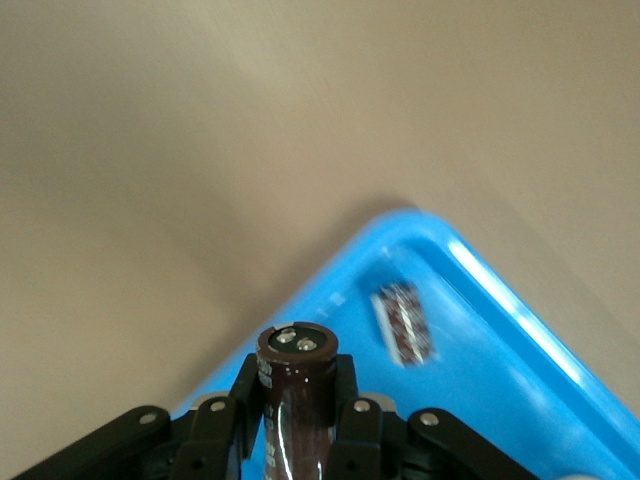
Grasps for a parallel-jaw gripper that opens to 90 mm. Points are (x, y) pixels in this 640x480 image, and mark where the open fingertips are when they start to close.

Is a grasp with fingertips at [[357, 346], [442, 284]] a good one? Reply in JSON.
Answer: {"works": true}

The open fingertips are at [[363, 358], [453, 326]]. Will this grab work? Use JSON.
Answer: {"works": true}

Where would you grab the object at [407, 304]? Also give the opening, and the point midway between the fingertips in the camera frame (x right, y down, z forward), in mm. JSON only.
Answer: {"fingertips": [[364, 325], [435, 305]], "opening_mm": 49, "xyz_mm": [51, 48, 260]}

